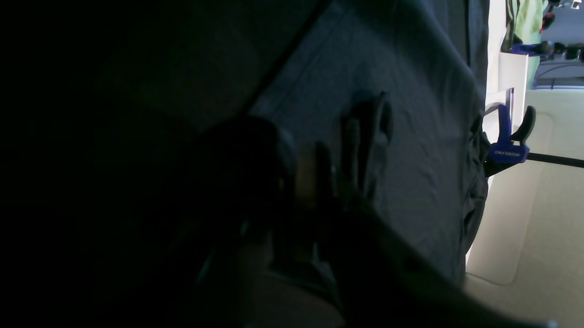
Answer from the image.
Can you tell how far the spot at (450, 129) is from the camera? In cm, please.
45.7 cm or so.
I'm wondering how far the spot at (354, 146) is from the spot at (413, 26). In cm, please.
Roughly 15.2 cm.
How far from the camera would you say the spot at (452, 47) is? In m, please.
0.362 m from the camera.
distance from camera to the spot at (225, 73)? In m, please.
Maybe 0.149 m.
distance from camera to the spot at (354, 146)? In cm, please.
About 23.7 cm from the camera.
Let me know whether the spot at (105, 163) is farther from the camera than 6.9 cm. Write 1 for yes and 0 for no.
1
